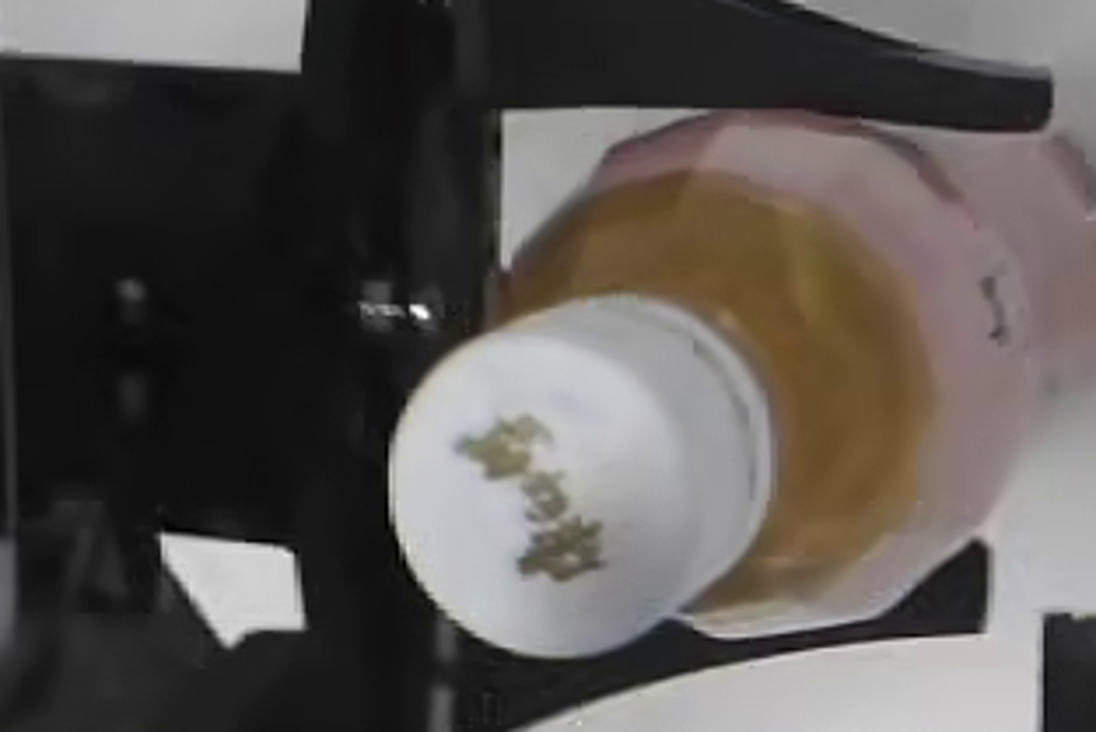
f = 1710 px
A lid slides in horizontally and hides the cap @ (583, 478) only after hiding the bottle @ (870, 358). From which side of the image does it enter: left or right?

right

Of the two sideways gaps around the bottle @ (870, 358), is the gap to the left border the larger one?

yes

